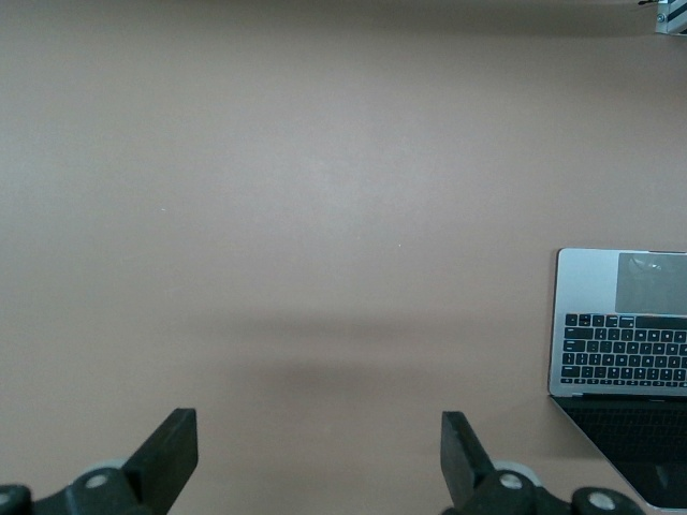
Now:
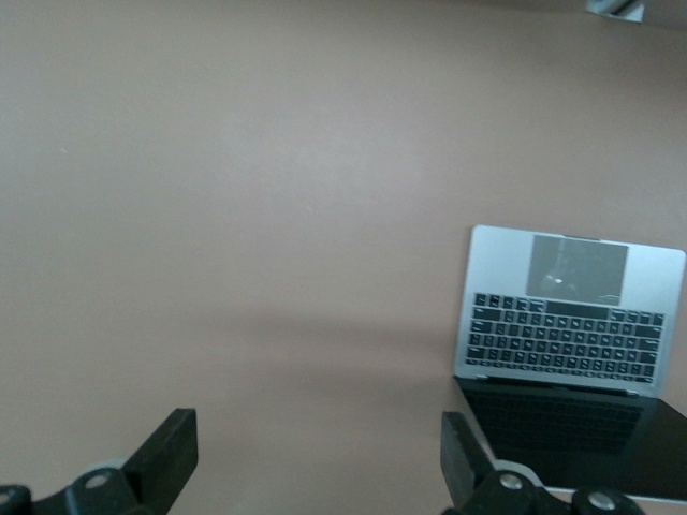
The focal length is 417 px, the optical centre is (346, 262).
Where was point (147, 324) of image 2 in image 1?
[251, 365]
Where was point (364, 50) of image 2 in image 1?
[443, 89]
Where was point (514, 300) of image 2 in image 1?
[605, 318]
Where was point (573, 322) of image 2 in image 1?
[665, 335]
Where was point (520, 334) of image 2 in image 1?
[612, 350]
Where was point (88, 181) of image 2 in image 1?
[188, 234]
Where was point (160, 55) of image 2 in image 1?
[249, 109]
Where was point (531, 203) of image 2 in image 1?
[615, 222]
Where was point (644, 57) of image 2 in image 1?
out of view
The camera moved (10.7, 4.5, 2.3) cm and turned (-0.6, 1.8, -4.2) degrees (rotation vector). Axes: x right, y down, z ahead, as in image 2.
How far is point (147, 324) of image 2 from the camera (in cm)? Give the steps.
In image 1: (251, 365)
Lens distortion: small
Corrected for the turn = (251, 365) rotated by (0.6, -1.8, 4.2) degrees = (230, 353)
Shift in x = 230 − 147 = 83 px
Pixels from centre = 230 − 346 = -116 px
Depth = (focal length × move right − pixels from centre × move ahead) ÷ shift = (417 × 10.7 − (-116) × 2.3) ÷ 83 = (4461.9 − (-266.8)) ÷ 83 = 4728.7 ÷ 83 = 57.0 cm
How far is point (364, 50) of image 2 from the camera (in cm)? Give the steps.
In image 1: (443, 89)
Lens distortion: small
Corrected for the turn = (443, 89) rotated by (0.6, -1.8, 4.2) degrees = (442, 92)
Shift in x = 442 − 364 = 78 px
Pixels from centre = 442 − 346 = 96 px
Depth = (focal length × move right − pixels from centre × move ahead) ÷ shift = (417 × 10.7 − 96 × 2.3) ÷ 78 = (4461.9 − 220.8) ÷ 78 = 4241.1 ÷ 78 = 54.4 cm
